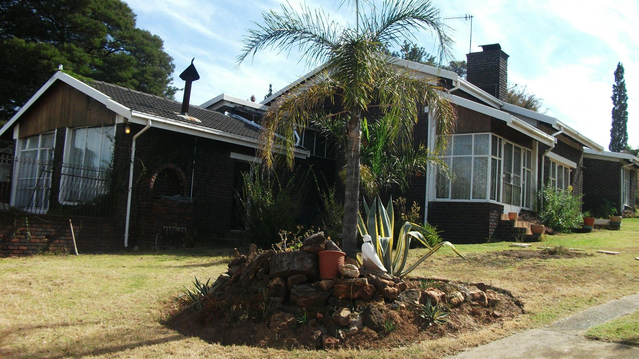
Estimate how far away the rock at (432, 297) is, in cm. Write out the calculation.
Edge pixels: (420, 296), (446, 298)
Physical size ≈ 31.0 cm
Size in the image = √((446 − 420)² + (298 − 296)²) = 26 px
Focal length ≈ 520 px
Depth = focal length × physical size ÷ size in the image = 520 × 31.0 ÷ 26 = 620.0 cm
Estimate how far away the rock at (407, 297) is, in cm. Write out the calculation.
Edge pixels: (397, 296), (420, 296)
Physical size ≈ 26.5 cm
Size in the image = 420 − 397 = 23 px
Depth = focal length × physical size ÷ size in the image = 520 × 26.5 ÷ 23 = 599.1 cm
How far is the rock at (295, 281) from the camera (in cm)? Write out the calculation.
Edge pixels: (287, 283), (306, 277)
Physical size ≈ 25.0 cm
Size in the image = √((306 − 287)² + (283 − 277)²) = 20 px
Depth = focal length × physical size ÷ size in the image = 520 × 25.0 ÷ 20 = 650.0 cm
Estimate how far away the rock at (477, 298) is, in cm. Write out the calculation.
Edge pixels: (467, 295), (487, 303)
Physical size ≈ 27.3 cm
Size in the image = √((487 − 467)² + (303 − 295)²) = 22 px
Depth = focal length × physical size ÷ size in the image = 520 × 27.3 ÷ 22 = 645.3 cm
